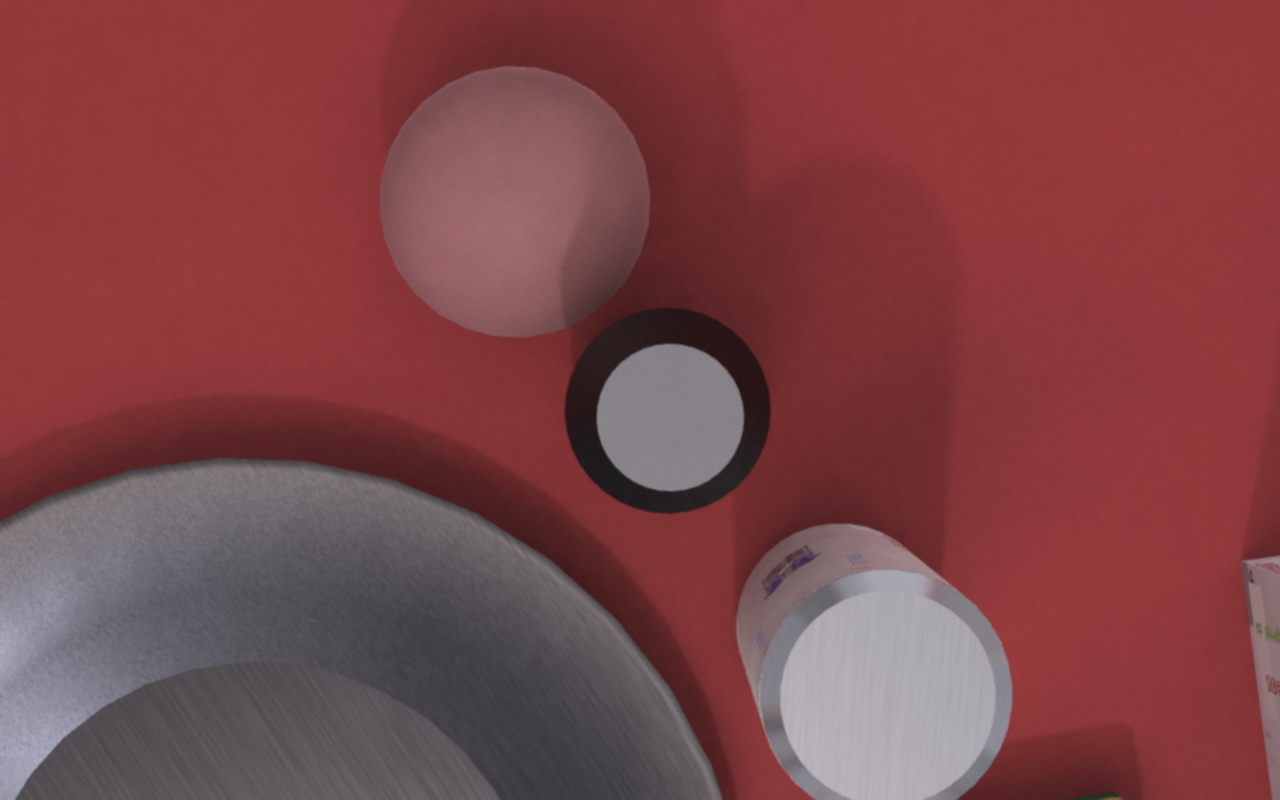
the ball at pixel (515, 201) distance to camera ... 0.590 m
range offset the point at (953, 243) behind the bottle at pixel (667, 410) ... 0.142 m
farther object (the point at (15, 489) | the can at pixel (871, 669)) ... the point at (15, 489)
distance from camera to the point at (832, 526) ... 0.645 m
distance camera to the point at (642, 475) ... 0.515 m
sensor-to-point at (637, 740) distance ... 0.642 m
